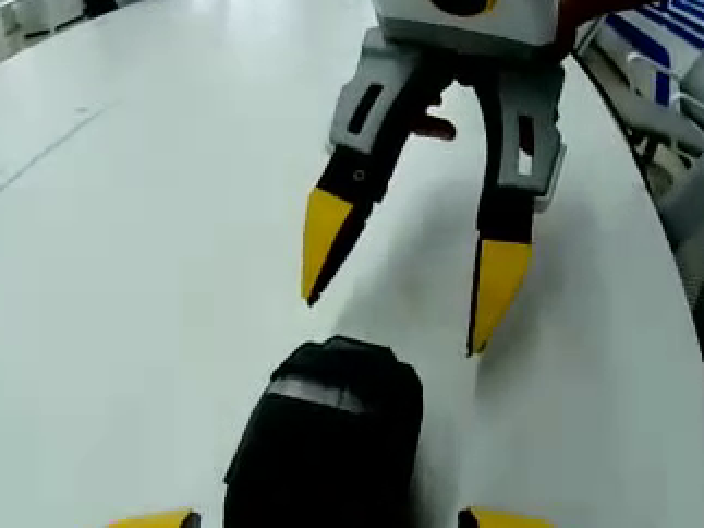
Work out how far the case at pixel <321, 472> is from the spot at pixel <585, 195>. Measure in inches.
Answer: roughly 13.7 inches
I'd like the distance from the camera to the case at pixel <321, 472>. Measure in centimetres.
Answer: roughly 10.0 centimetres
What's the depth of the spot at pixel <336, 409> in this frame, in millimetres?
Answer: roughly 109 millimetres
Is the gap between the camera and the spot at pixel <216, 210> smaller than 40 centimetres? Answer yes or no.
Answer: yes
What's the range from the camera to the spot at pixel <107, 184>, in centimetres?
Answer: roughly 34.4 centimetres
